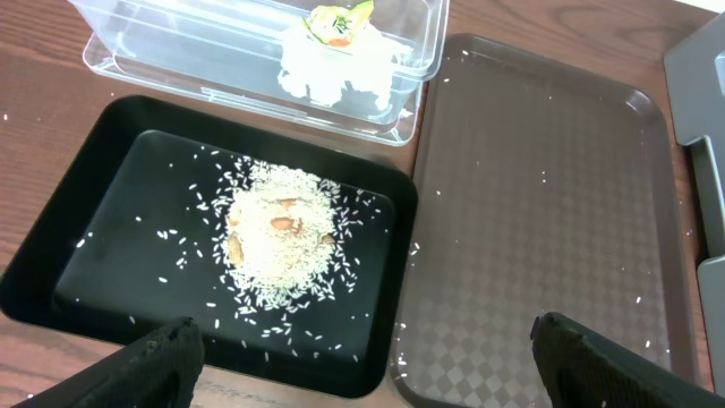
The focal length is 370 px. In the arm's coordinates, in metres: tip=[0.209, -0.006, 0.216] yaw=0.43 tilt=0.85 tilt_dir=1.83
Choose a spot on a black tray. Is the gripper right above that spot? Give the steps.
Black tray: at (76, 290)
Where the gripper would land: (308, 343)
Gap right in the picture ≈ -0.180 m
Gap up in the picture ≈ 0.034 m
Picture right, in the arm's axes = (cos(yaw), sin(yaw)) = (cos(0.43), sin(0.43)) = (0.909, 0.417)
Picture up, in the arm's axes = (-sin(yaw), cos(yaw)) = (-0.417, 0.909)
Move = gap right × picture right + gap up × picture up = -0.180 × (0.909, 0.417) + 0.034 × (-0.417, 0.909) = (-0.178, -0.044) m
New position = tip + move = (0.209, -0.006) + (-0.178, -0.044) = (0.031, -0.050) m
Length of the move = √((-0.178)² + (-0.044)²) = 0.183 m
Lined up (within 0.02 m)? 0.183 ≥ 0.02, so no
